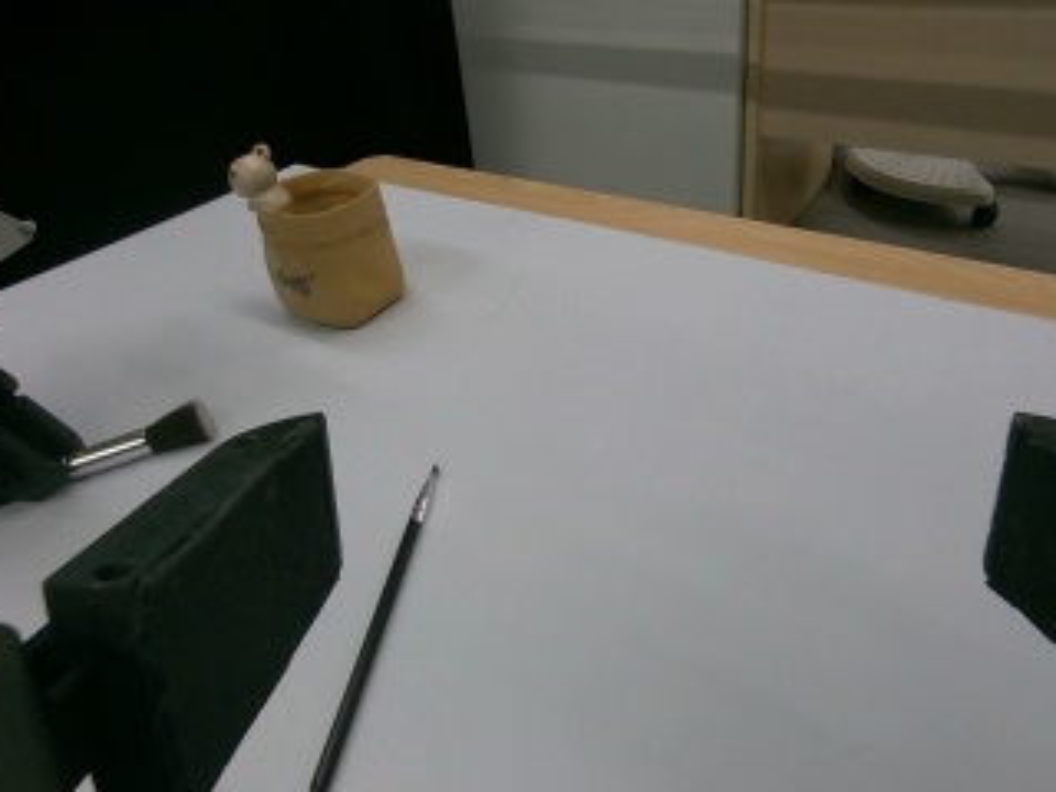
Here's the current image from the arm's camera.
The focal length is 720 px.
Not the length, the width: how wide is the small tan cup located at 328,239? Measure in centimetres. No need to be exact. 8 centimetres.
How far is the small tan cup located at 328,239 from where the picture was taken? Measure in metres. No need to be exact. 0.41 metres.
